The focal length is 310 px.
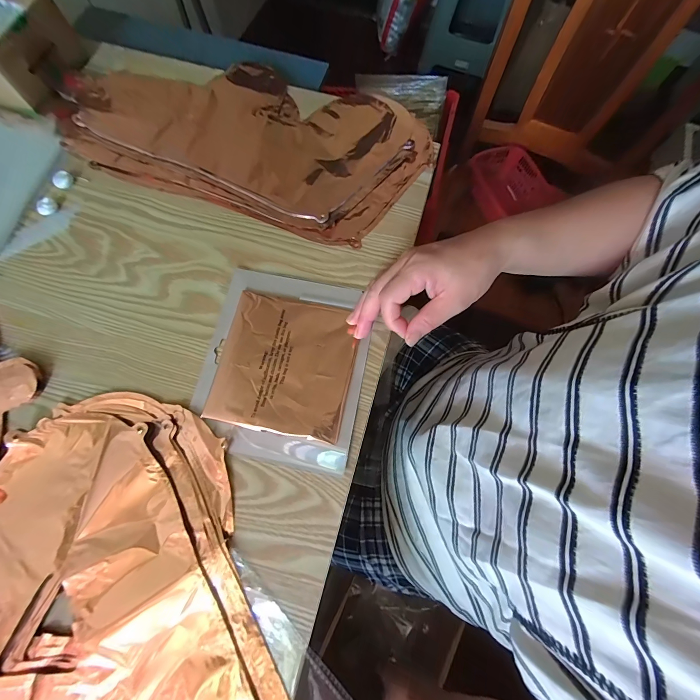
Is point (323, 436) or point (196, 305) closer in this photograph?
point (323, 436)

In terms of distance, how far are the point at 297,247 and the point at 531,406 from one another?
29.1 cm

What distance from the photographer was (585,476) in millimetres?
191

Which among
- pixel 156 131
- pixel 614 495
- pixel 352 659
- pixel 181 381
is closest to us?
pixel 614 495

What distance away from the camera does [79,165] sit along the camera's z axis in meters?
0.40

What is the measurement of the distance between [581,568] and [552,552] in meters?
0.02

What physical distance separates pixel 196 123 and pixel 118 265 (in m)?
0.22

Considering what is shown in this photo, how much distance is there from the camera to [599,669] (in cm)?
16.0

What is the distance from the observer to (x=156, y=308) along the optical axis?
0.35m

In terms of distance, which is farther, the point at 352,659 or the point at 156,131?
the point at 352,659

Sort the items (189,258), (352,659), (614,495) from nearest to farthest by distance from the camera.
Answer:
(614,495), (189,258), (352,659)

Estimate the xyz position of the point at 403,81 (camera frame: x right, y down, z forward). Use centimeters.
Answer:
(12.7, -64.0, 75.0)

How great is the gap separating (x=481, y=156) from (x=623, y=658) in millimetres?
934

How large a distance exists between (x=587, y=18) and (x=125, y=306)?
1.01 m

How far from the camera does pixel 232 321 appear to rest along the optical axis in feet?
1.09

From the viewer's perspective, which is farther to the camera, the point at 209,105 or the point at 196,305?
the point at 209,105

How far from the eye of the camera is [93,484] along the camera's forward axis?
11.52 inches

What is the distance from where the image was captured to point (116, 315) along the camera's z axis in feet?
1.13

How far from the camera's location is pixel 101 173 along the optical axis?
0.40 metres

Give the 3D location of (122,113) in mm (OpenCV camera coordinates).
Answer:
(-301, -313, 416)

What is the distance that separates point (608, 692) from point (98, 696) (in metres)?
0.35

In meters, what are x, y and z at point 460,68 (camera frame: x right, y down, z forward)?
(0.548, -1.390, 1.555)

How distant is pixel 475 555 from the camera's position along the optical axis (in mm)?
262
